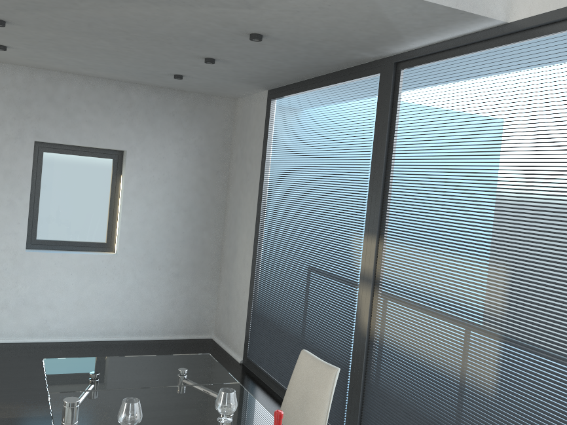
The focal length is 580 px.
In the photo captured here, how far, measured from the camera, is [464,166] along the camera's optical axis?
10.4ft

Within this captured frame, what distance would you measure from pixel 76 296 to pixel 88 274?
0.25 metres

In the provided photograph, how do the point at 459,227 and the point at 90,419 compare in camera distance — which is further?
the point at 459,227

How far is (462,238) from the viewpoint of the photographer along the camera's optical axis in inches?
123

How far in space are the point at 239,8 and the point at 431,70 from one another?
1.22m

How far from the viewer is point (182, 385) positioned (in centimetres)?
291

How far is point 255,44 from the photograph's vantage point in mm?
3853

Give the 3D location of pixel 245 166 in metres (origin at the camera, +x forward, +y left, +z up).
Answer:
(6.03, 0.39, 0.48)

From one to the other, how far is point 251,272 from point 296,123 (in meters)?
1.57

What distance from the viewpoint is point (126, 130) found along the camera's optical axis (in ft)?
19.6

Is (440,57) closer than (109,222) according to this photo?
Yes

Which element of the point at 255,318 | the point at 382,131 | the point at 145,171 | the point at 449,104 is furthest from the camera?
the point at 145,171

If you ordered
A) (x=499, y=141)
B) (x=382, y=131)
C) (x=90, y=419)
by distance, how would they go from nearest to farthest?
(x=90, y=419)
(x=499, y=141)
(x=382, y=131)

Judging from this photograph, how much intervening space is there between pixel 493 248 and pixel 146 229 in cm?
405

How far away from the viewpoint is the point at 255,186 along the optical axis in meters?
5.76

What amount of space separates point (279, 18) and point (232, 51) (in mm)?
963

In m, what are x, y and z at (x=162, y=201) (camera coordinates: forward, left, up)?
(6.20, 1.30, 0.12)

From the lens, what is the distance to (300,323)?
4.73m

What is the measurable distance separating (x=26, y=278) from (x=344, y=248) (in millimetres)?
3340

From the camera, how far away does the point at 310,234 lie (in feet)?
15.4

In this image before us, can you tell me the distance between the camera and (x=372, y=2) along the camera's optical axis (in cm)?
281

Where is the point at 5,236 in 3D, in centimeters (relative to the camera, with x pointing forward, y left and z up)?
(556, 270, -24)

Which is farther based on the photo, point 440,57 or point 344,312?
point 344,312
